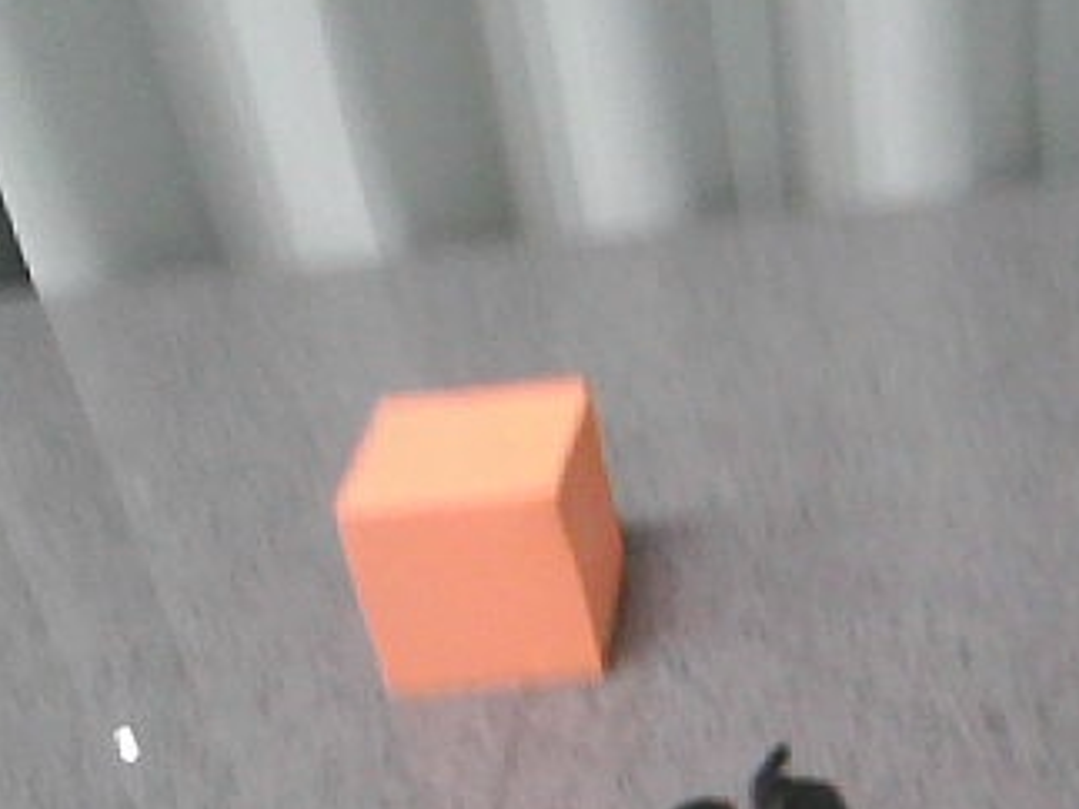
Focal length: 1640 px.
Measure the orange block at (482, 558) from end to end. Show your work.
Physical span ≈ 8.5 cm
Edges: (464, 390), (497, 686)
Span in the image = sqrt((497 - 464)^2 + (686 - 390)^2) = 298 px
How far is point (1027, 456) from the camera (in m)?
0.518
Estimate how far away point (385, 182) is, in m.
0.715
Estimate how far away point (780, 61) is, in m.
0.702
